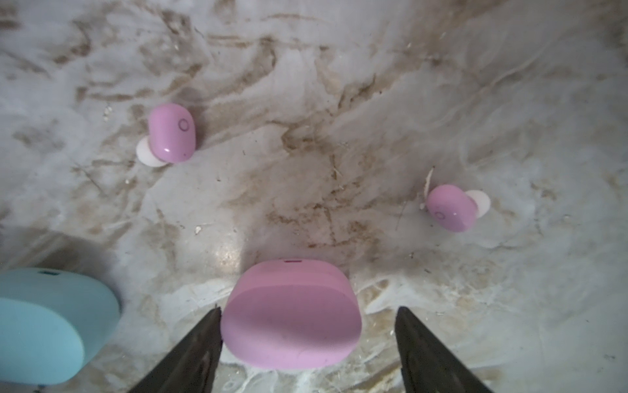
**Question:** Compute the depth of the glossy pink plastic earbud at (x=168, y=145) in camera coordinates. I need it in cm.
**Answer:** 8 centimetres.

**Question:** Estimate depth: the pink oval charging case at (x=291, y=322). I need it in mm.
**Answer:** 89 millimetres.

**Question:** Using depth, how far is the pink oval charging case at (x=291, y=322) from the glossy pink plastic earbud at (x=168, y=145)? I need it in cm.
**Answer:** 8 centimetres.

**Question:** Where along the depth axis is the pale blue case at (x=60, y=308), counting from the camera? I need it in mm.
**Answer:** 89 millimetres.

